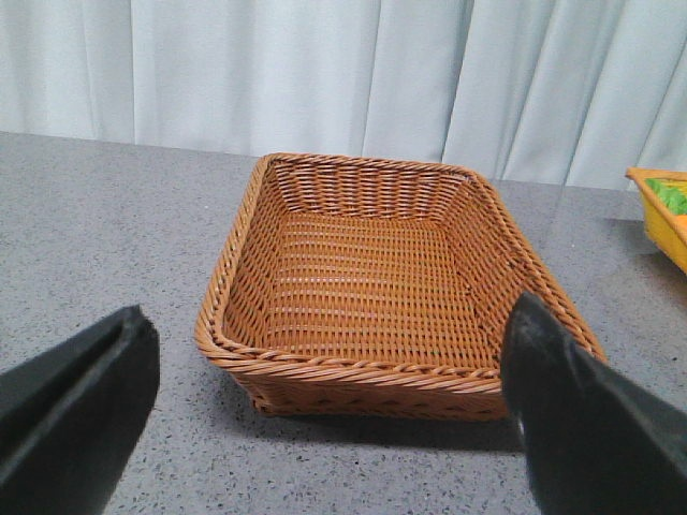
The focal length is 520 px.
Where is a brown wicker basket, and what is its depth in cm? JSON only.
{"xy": [368, 279], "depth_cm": 47.0}
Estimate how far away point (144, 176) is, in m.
0.645
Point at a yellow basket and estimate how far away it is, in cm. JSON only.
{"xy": [667, 233], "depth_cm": 53.6}
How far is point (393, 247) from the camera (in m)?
0.528
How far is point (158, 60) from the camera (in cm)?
68.0
